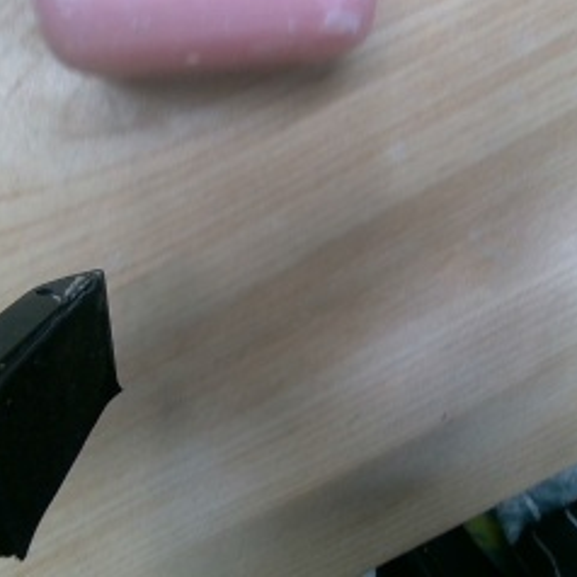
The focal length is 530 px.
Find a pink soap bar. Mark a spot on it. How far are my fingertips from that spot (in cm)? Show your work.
Where the fingertips would meet: at (345, 295), depth ≈ 11.2 cm
Pink soap bar: at (115, 35), depth ≈ 7.7 cm
Ahead = object depth - fingertip depth = 7.7 - 11.2 = -3.5 cm
Right of the fingertips ≈ -3.7 cm
Down from the fingertips ≈ -3.9 cm
Total distance = √(ahead² + right² + down²) = √((-3.5)² + (-3.7)² + (-3.9)²) = 6.4 cm
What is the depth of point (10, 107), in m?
0.104
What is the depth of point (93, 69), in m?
0.083
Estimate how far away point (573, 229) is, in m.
0.117
